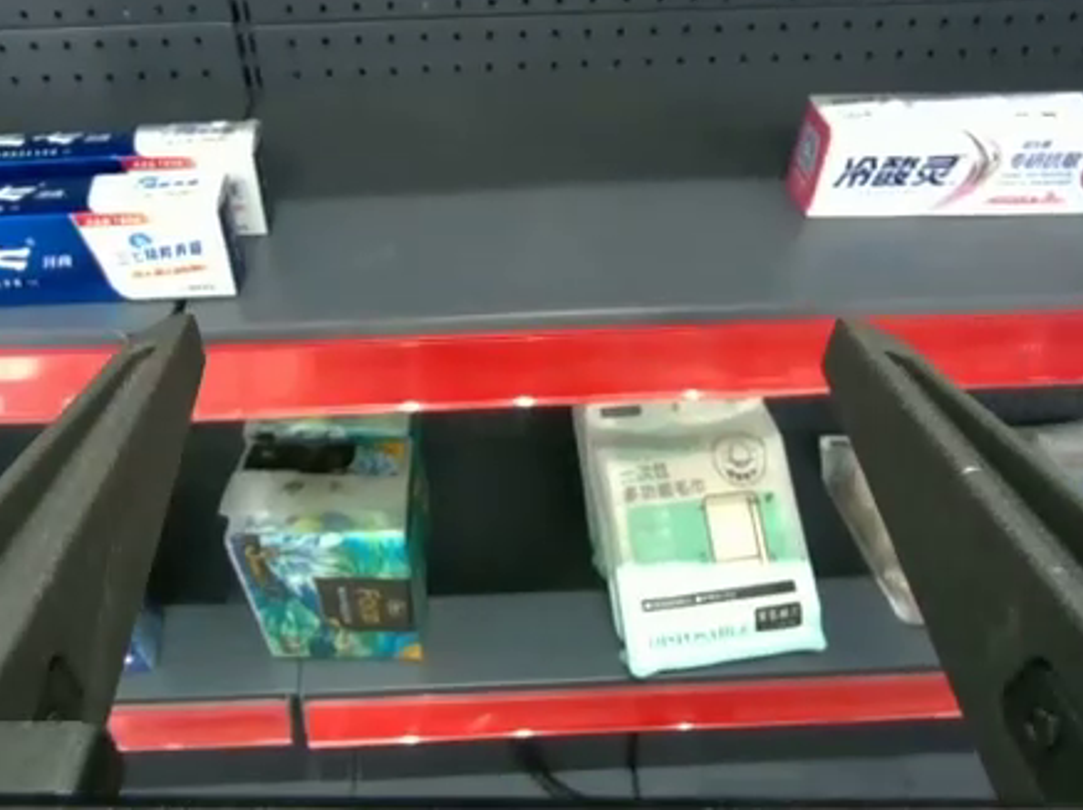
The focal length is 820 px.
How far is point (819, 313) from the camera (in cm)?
39.5
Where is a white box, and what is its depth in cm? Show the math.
Pixel: (977, 152)
Endpoints: (982, 95), (984, 214)
Size in the image = √((984 − 982)² + (214 − 95)²) = 119 px
Real size ≈ 6.4 cm
Distance = focal length × real size / size in the image = 820 × 6.4 / 119 = 44.1 cm
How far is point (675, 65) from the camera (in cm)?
61.7
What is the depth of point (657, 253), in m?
0.439
